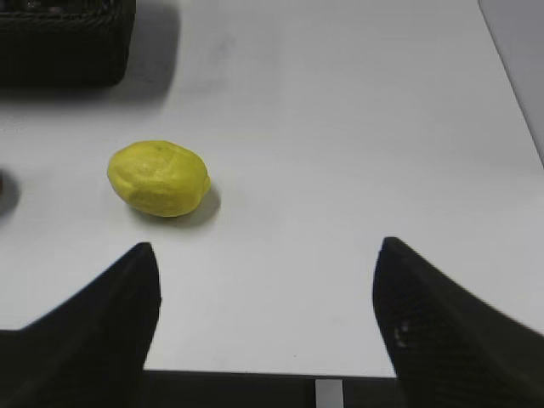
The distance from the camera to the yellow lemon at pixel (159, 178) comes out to 34.6 cm.
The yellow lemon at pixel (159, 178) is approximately 8.6 cm in width.
